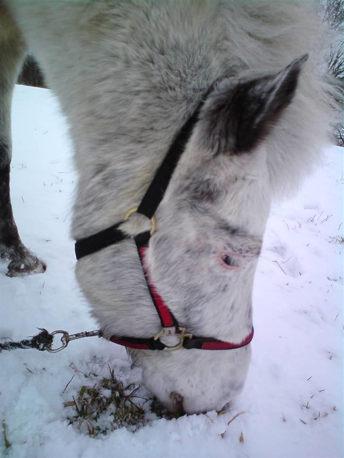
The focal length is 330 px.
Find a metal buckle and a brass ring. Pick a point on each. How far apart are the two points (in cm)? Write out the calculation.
Metal buckle: pixel (177, 334), depth ≈ 57.6 cm
Brass ring: pixel (134, 211), depth ≈ 52.9 cm
Gap across the image ≈ 22.4 cm
Depth gap = 57.6 - 52.9 = 4.7 cm
Total distance = √(gap across the image² + depth gap²) = √(22.4² + 4.7²) = 22.9 cm
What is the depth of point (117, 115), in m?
0.53
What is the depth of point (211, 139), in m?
0.48
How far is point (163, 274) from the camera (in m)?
0.55
